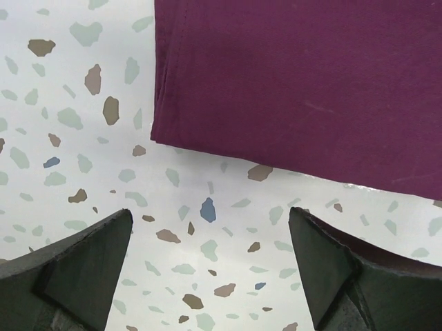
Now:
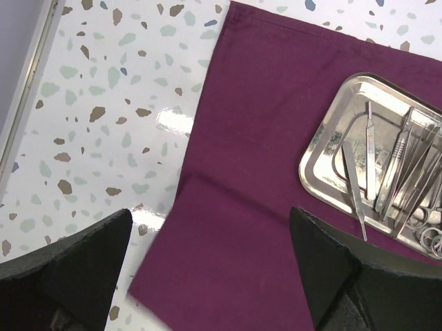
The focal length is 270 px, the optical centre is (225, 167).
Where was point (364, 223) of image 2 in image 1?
out of view
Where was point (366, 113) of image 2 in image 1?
out of view
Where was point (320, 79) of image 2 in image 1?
out of view
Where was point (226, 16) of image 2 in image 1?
out of view
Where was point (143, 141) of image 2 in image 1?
out of view
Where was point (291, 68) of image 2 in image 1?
out of view
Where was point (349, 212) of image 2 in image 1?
out of view
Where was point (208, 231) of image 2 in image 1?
[226, 102]
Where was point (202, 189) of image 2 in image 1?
[203, 16]
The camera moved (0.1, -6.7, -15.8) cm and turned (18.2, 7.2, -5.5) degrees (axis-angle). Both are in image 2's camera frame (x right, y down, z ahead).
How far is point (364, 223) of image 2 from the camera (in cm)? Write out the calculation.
In image 1: out of view, so can't triangulate
Depth by eye ≈ 33.7 cm
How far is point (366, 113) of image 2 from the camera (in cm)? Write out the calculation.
In image 1: out of view, so can't triangulate
Depth by eye ≈ 33.4 cm
